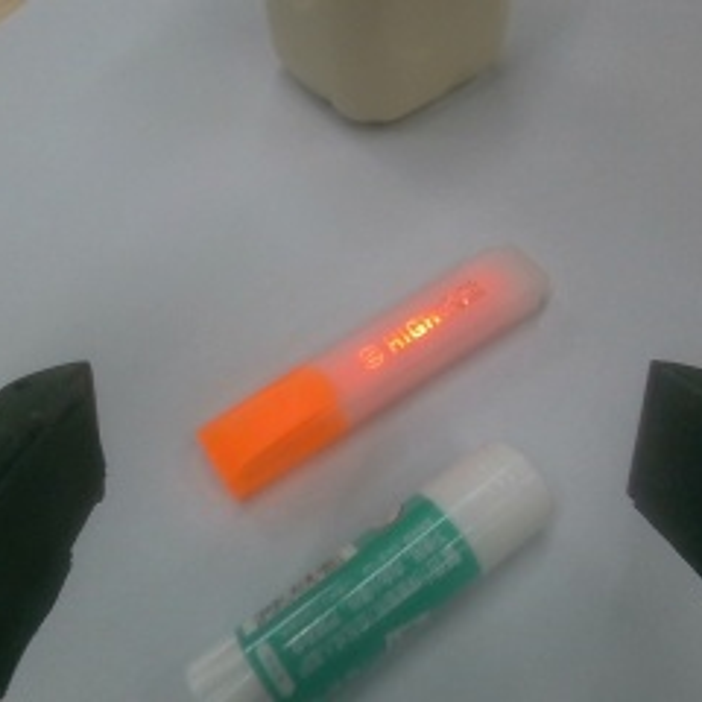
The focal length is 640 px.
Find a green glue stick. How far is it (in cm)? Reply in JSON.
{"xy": [317, 636], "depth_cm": 14.4}
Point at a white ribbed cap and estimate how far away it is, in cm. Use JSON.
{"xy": [492, 495], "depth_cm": 15.7}
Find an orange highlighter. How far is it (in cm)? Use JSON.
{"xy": [472, 305], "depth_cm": 19.8}
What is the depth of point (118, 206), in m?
0.258
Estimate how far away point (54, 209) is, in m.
0.261
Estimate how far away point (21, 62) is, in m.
0.317
